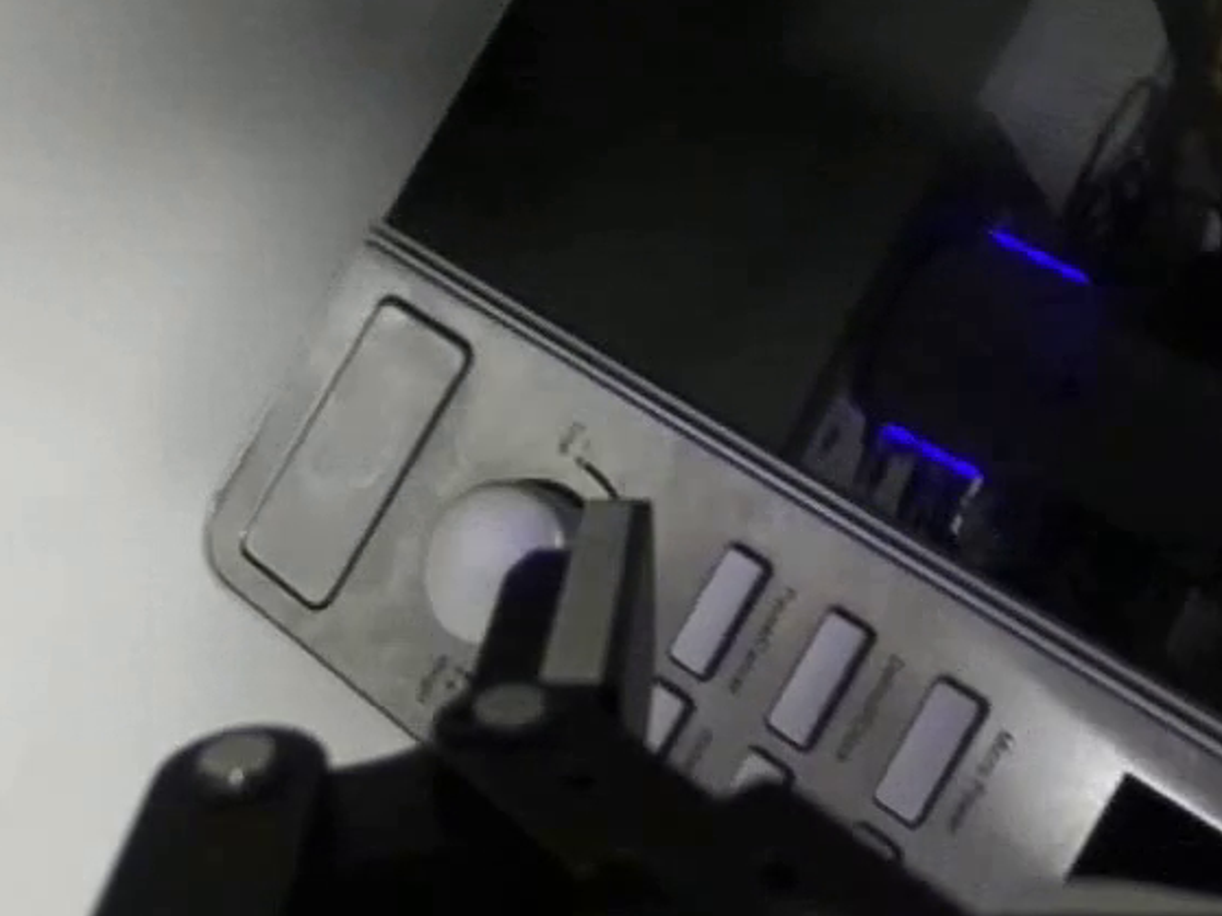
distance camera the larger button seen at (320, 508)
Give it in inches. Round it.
12 in
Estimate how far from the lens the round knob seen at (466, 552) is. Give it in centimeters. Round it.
26 cm
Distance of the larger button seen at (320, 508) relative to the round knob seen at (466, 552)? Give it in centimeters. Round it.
5 cm
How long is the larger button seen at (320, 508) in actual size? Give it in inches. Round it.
2 in
